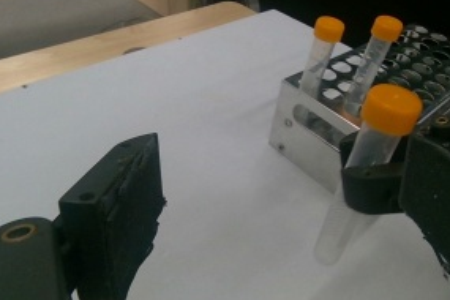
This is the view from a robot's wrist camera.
**gripper aperture needed for the cap located at <392, 109>? Answer in a sentence.**
I'd say 20 millimetres.

**I want to know how far the cap located at <392, 109> is from the camera. Answer in a sentence.**
I'd say 128 millimetres.

